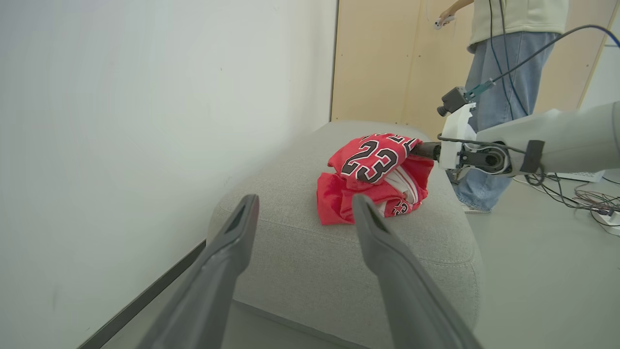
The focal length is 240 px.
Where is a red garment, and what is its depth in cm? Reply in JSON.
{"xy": [379, 172], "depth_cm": 38.9}
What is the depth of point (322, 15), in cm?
145.8
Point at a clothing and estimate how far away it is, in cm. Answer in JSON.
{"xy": [536, 16], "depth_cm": 68.1}
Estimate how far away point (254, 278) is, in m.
0.503
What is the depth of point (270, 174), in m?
0.607
